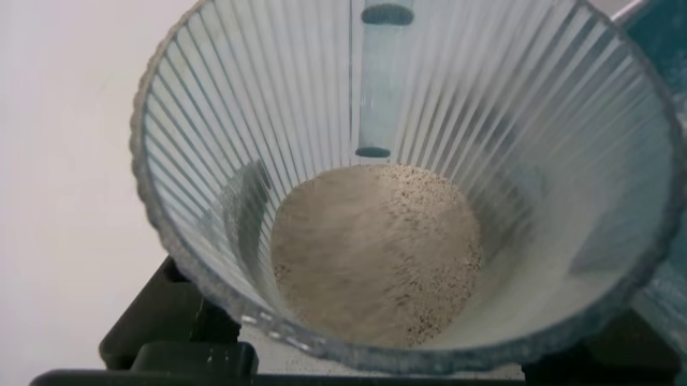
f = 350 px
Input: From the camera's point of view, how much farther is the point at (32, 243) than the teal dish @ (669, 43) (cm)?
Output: ~19.5cm
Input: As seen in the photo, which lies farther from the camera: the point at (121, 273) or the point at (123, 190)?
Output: The point at (121, 273)
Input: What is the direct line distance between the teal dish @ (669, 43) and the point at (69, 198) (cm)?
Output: ~47.2cm
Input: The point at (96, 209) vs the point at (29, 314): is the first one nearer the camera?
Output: Yep
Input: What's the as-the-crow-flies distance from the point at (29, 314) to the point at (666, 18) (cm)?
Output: ~75.6cm
